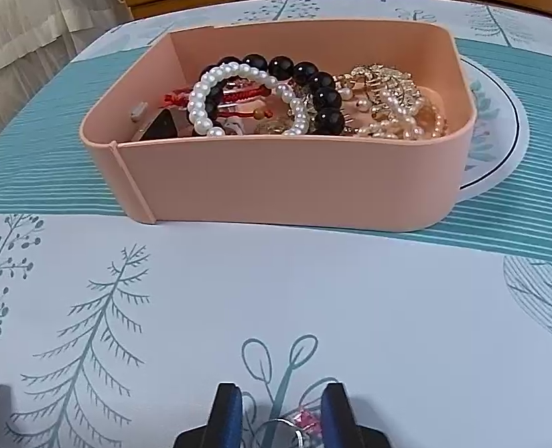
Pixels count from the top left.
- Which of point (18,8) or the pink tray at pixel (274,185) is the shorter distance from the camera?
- The pink tray at pixel (274,185).
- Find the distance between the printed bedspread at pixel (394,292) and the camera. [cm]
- 14.7 cm.
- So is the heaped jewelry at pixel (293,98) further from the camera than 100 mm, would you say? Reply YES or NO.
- YES.
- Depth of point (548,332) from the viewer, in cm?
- 12.4 cm.
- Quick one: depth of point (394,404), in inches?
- 4.7 in.
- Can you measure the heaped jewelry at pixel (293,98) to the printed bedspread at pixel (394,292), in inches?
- 5.1 in.
